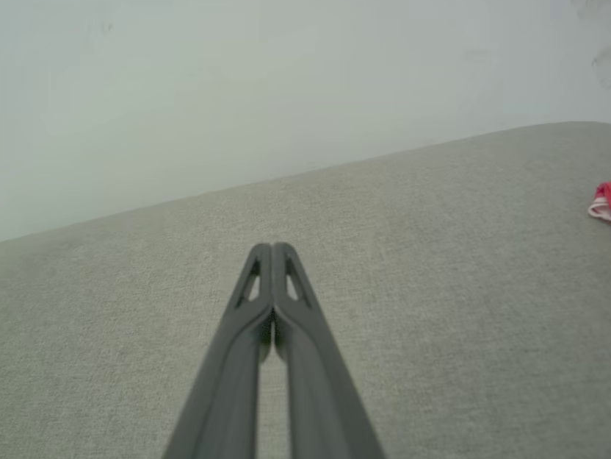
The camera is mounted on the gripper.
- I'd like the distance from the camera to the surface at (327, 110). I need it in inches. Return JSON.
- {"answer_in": 24.6}
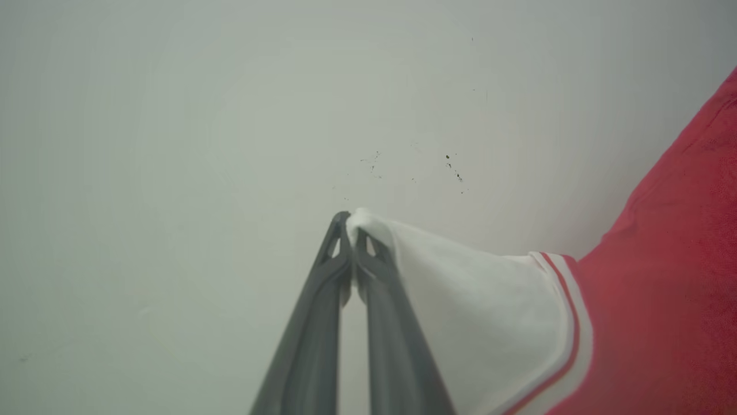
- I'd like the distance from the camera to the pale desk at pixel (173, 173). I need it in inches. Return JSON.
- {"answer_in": 12.0}
